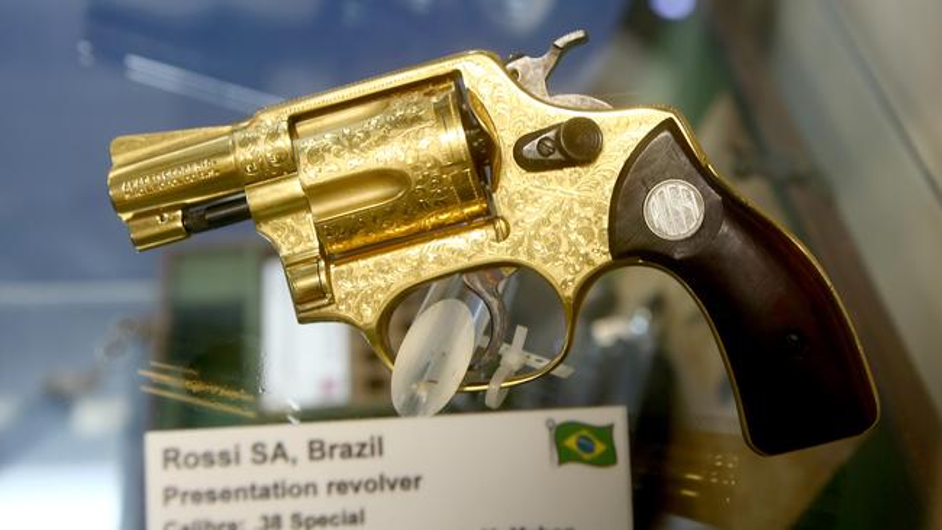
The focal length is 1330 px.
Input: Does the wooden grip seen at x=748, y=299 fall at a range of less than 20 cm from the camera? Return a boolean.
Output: False
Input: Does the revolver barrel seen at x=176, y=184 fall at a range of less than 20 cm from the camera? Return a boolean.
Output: False
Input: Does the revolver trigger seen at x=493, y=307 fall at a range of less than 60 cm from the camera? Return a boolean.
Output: True
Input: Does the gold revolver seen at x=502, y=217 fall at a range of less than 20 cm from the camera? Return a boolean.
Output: False
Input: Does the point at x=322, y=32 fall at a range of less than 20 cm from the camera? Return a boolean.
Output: False
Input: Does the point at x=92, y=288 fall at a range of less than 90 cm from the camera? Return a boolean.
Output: True
